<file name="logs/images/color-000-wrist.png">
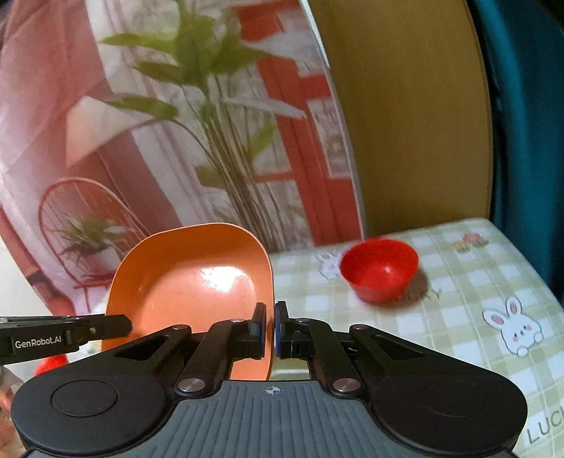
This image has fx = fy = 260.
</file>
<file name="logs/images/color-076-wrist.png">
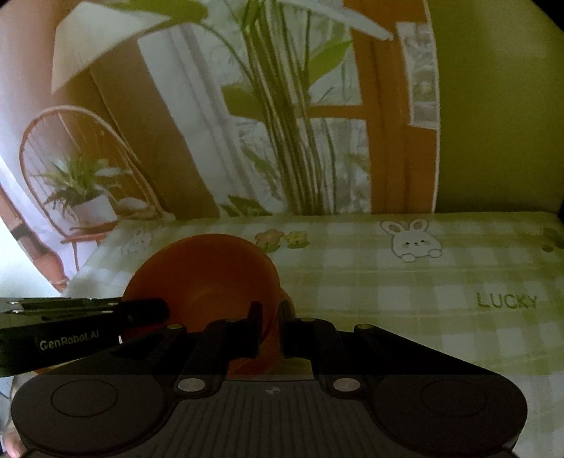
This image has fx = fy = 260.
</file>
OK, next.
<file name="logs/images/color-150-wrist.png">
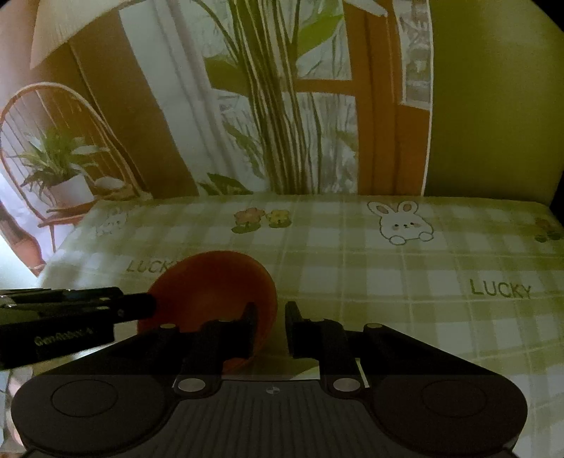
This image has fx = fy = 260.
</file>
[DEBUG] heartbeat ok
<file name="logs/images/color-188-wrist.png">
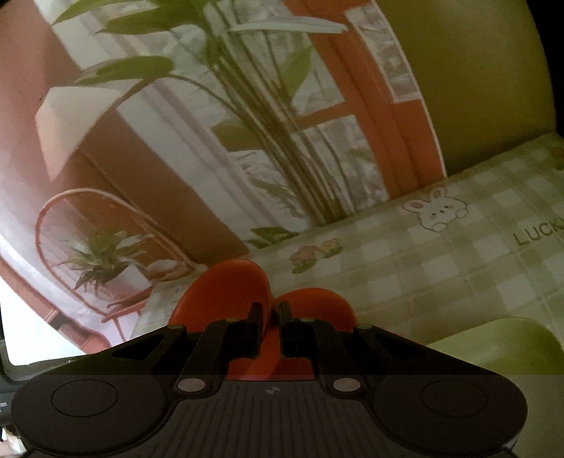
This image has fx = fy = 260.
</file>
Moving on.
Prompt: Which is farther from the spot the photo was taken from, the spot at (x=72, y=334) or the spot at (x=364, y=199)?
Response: the spot at (x=72, y=334)

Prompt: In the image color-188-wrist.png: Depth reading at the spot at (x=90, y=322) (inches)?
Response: 27 inches

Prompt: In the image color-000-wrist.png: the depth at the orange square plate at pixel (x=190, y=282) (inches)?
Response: 8 inches

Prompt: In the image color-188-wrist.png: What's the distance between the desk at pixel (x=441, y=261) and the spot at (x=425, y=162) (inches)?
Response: 7 inches

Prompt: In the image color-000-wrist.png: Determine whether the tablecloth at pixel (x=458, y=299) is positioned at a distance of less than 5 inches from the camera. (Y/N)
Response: N

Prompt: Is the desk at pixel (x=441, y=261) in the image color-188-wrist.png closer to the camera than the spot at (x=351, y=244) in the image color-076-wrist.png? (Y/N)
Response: Y

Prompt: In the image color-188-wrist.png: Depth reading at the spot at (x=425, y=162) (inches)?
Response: 13 inches

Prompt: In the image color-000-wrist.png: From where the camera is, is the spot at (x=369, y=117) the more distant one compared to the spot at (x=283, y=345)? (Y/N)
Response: Y

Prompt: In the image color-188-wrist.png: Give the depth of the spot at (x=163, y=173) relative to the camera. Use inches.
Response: 16 inches

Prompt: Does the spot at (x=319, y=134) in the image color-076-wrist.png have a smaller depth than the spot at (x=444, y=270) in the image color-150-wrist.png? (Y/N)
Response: N

